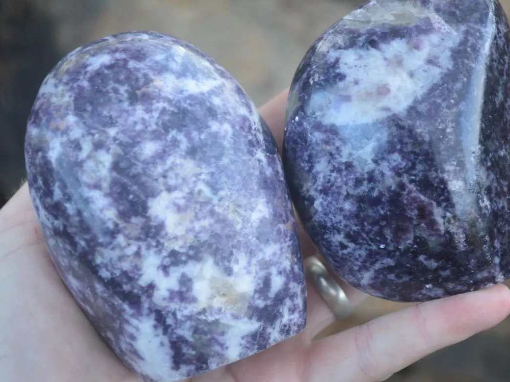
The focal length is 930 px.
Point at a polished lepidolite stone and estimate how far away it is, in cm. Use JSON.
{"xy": [164, 206], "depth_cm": 24.3}
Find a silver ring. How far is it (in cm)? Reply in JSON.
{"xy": [328, 288], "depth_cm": 29.8}
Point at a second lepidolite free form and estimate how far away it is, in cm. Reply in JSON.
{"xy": [416, 143], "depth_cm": 25.1}
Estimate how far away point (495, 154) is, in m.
0.256
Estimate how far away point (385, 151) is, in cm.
25.2
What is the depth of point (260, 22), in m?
0.406
